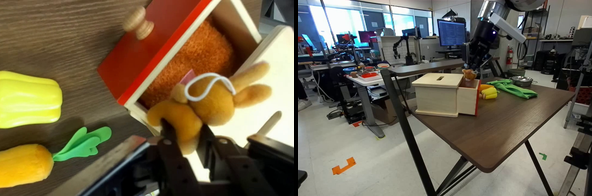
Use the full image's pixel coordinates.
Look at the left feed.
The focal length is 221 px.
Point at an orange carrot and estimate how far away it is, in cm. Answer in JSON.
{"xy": [6, 166], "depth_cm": 22.5}
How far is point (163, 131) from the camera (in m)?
0.14
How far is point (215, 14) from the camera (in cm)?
19.0
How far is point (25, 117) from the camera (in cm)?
19.8
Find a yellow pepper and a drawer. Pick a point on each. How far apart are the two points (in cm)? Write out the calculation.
Yellow pepper: pixel (26, 99), depth ≈ 19.1 cm
Drawer: pixel (148, 48), depth ≈ 18.2 cm
Offset across the image ≈ 11.3 cm
Depth offset = 19.1 - 18.2 = 0.9 cm
Distance = √(offset across the image² + depth offset²) = √(11.3² + 0.9²) = 11.3 cm
